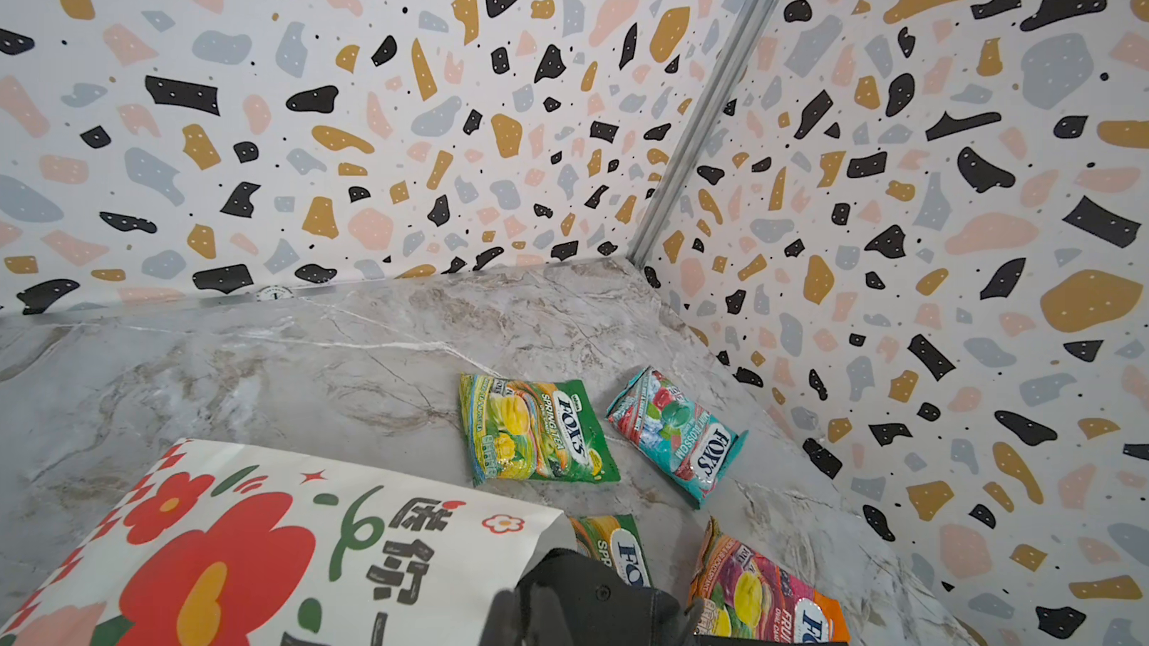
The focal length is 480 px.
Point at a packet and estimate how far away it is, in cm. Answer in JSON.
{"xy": [534, 435], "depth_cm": 50.1}
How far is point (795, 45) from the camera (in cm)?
64.7
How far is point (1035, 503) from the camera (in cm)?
52.6
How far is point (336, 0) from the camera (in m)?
0.435
